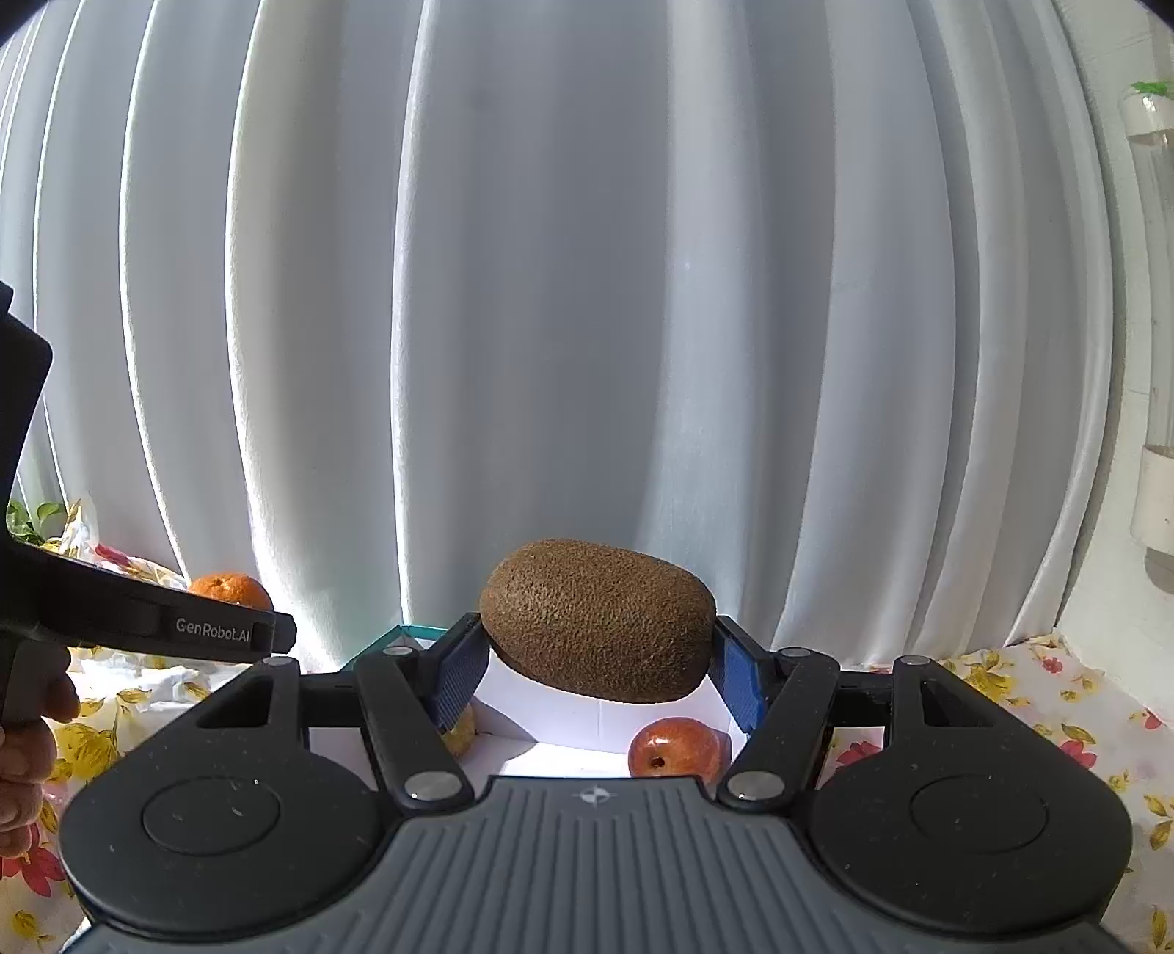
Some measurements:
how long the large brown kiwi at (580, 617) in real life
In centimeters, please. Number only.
5.5

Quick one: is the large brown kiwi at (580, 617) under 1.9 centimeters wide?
No.

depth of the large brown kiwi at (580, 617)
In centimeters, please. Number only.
11.8

